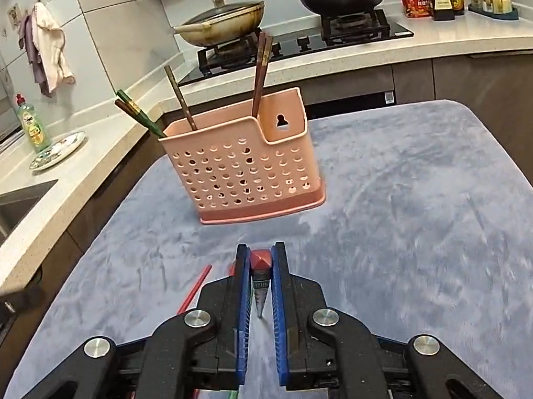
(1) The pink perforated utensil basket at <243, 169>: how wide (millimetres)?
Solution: around 179 millimetres
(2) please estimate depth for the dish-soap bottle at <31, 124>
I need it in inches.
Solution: around 35.6 inches
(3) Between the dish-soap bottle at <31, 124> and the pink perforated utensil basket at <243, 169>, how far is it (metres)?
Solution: around 0.938 metres
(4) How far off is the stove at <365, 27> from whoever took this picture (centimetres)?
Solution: around 94.0 centimetres
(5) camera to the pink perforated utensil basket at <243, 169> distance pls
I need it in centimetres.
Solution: around 40.1 centimetres
